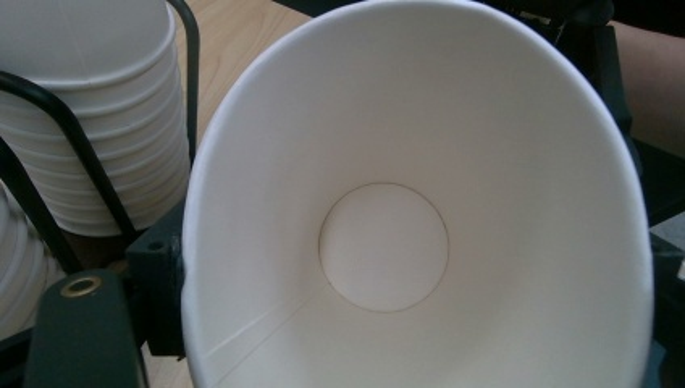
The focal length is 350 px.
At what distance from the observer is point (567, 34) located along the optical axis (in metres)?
0.113

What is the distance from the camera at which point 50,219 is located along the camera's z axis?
0.139 m

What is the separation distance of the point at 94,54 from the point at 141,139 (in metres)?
0.048

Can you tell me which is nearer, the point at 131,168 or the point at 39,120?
the point at 39,120

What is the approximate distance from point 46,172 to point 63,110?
5.1cm

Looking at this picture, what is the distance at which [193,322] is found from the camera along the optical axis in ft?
0.218

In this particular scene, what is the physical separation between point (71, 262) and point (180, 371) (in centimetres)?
8.0

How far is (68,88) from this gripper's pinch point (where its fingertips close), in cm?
12.2

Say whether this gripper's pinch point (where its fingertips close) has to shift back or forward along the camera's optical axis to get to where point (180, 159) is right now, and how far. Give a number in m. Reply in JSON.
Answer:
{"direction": "forward", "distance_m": 0.093}

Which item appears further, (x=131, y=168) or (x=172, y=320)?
(x=131, y=168)

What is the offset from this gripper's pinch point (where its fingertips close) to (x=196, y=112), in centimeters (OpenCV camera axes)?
(-10.0, -5.8, 10.2)

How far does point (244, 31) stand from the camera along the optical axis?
395 millimetres

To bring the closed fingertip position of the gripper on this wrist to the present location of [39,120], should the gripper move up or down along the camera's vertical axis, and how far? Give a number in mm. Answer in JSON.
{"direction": "up", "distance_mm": 36}

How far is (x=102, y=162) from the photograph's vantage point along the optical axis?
163 millimetres

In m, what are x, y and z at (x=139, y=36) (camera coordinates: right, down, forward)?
(-0.080, -0.062, 0.137)

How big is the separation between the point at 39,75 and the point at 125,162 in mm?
53

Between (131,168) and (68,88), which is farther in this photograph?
(131,168)

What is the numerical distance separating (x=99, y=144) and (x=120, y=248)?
80 millimetres

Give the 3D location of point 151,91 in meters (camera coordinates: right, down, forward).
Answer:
(-0.085, -0.046, 0.155)

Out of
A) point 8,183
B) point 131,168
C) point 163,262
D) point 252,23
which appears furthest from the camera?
point 252,23

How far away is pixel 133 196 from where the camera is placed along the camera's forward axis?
19.0 centimetres

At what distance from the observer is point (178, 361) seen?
191 mm

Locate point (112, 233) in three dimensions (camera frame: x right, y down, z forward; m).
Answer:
(-0.137, 0.023, 0.206)

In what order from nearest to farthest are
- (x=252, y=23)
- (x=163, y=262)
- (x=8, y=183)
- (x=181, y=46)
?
(x=163, y=262)
(x=8, y=183)
(x=181, y=46)
(x=252, y=23)

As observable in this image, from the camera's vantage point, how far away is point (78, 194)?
0.176 meters

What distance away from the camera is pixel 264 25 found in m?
0.414

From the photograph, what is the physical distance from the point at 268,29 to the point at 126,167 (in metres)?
0.298
